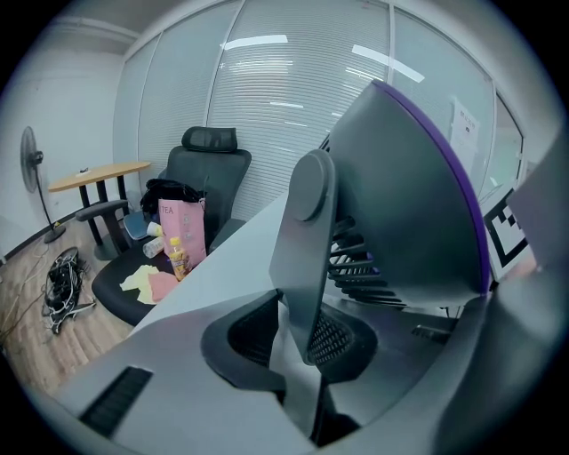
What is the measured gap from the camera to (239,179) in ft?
2.325

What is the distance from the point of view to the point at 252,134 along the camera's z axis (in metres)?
0.720

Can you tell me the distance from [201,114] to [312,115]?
778 mm

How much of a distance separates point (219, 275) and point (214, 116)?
3.498 ft

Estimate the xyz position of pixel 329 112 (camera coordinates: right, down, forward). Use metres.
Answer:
(0.242, -0.638, 0.589)

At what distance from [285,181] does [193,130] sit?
2.212 ft

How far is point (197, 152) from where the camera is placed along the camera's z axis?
2.179 ft

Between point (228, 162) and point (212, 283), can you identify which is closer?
point (212, 283)

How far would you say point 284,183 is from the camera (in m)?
0.811

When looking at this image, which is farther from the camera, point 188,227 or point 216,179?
point 216,179

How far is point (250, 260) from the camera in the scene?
171 mm

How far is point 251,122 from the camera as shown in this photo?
68.8 centimetres

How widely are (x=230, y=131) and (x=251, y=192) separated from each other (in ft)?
1.337

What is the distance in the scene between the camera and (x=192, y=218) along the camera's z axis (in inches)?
16.93

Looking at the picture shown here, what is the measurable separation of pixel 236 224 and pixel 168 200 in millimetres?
258

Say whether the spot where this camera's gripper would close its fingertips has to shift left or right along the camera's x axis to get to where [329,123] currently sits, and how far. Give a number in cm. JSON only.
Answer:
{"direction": "right", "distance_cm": 23.4}

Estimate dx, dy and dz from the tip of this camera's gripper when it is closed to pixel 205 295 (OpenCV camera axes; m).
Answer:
(-0.087, 0.014, 0.004)

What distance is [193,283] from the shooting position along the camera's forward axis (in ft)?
0.394

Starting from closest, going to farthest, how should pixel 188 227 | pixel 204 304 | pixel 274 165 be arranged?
pixel 204 304, pixel 188 227, pixel 274 165

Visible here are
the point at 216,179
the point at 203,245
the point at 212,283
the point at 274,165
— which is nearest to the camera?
the point at 212,283

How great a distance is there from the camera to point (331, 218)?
2.90 inches

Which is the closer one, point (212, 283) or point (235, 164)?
point (212, 283)

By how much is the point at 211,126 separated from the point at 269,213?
36.22 inches

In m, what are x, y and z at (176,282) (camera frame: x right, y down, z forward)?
(-0.377, 0.190, 0.371)

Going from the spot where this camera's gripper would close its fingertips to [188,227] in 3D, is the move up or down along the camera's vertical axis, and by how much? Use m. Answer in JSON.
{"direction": "up", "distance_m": 0.052}

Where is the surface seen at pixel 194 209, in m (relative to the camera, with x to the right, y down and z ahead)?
(-0.330, -0.066, 0.429)

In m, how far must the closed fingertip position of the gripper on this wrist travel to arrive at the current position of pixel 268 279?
0.049
